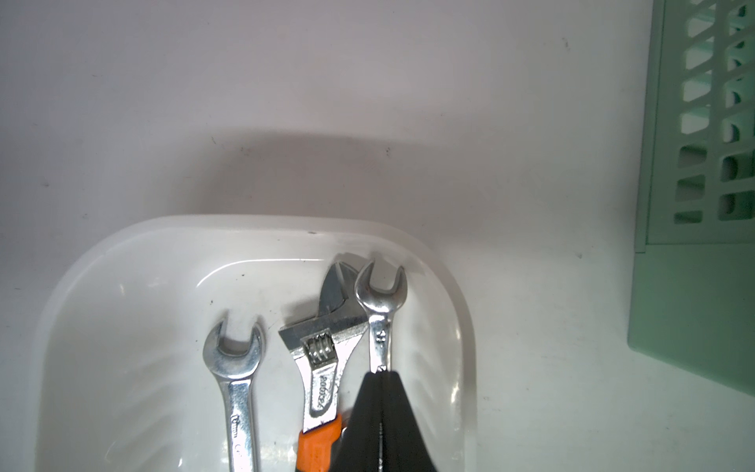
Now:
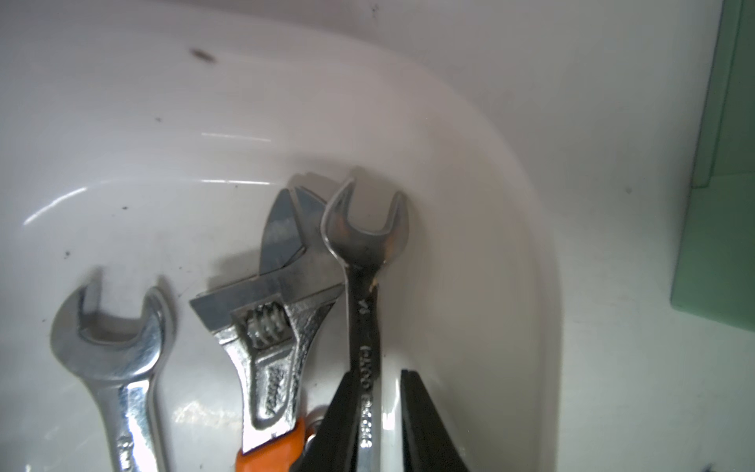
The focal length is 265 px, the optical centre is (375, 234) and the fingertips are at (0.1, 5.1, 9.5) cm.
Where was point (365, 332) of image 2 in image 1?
[380, 355]
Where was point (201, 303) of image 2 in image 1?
[284, 332]
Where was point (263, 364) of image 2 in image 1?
[317, 374]
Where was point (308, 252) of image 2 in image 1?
[346, 303]
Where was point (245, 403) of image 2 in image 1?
[306, 399]
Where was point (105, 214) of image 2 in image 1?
[232, 279]
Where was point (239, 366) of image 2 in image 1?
[303, 373]
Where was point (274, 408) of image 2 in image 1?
[322, 403]
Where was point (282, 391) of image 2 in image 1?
[328, 392]
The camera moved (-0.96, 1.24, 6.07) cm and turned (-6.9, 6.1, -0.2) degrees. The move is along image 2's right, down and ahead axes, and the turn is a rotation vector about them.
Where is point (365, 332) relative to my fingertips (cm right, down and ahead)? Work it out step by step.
Same point in image 1: (380, 355)
Lens distortion: small, but non-square pixels can throw off triangulation
Estimated depth ~ 10.0 cm
Right of the camera ~ -0.4 cm
Down from the camera ~ 3.4 cm
From the fingertips = (right, down, depth) - fingertips = (-0.4, 3.4, 10.0) - (0.1, 5.1, 9.5) = (-0.5, -1.7, 0.5) cm
Between the fingers? maybe
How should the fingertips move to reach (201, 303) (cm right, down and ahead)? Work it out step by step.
Same point in image 1: (284, 332)
Lens distortion: small
Without the rotation = (284, 332) rotated by (6.9, -6.1, 0.2) degrees = (255, 300)
Parallax in x = 255 - 201 = 54 px
Pixels from centre = 255 - 375 = -120 px
Depth = (focal length * move right - pixels from centre * move ahead) / parallax = (265 * (-0.96) - (-120) * 6.07) / 54 = (-254.4 - (-728.4)) / 54 = 474 / 54 = 8.8 cm
Right of the camera ~ -5.8 cm
Down from the camera ~ 2.1 cm
From the fingertips = (right, down, depth) - fingertips = (-5.8, 2.1, 8.8) - (0.1, 5.1, 9.5) = (-5.9, -3.0, -0.7) cm
Between the fingers? no
